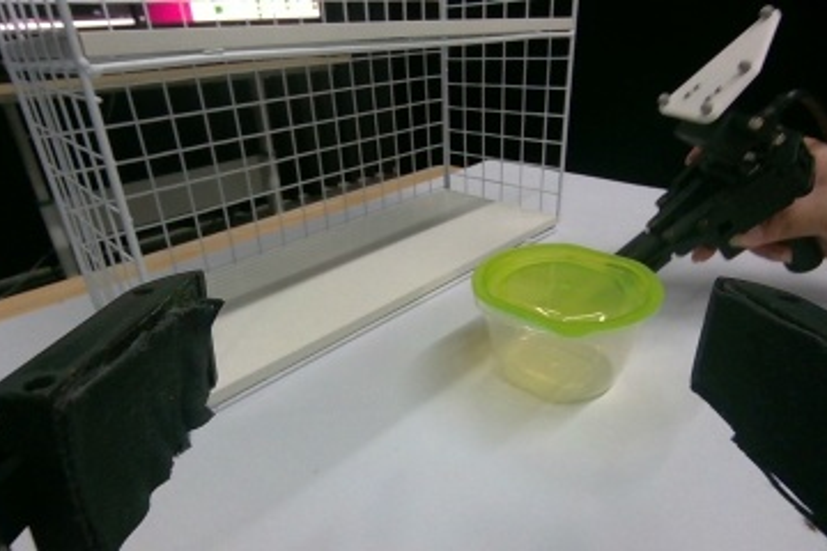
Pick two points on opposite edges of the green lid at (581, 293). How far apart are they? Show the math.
Actual span ≈ 10.1 cm
Opposite edges: (478, 267), (656, 312)
Span in pixels = √((656 - 478)² + (312 - 267)²) = 184 px
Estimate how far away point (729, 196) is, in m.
0.312
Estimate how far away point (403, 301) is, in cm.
38.3
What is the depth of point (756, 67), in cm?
28.3
